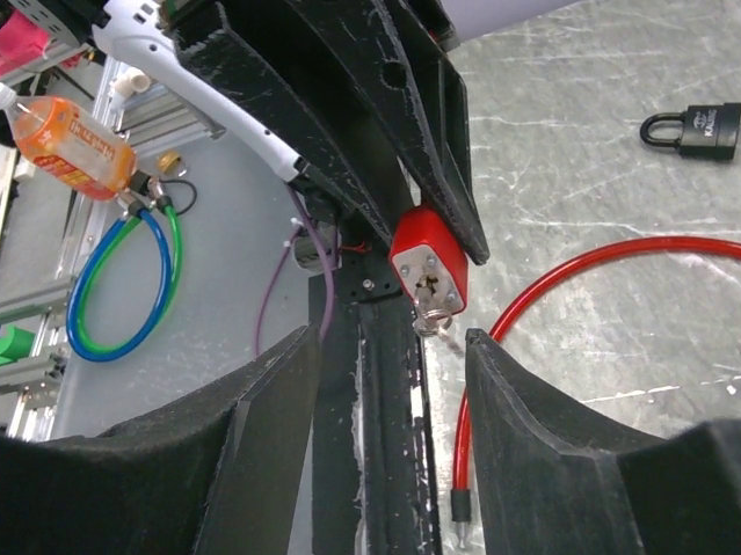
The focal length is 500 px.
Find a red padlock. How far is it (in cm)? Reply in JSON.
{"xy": [429, 260], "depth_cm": 16.9}
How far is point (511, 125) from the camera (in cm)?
59.7
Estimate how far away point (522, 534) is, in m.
0.070
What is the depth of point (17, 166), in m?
2.675
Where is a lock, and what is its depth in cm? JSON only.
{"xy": [709, 122], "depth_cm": 48.1}
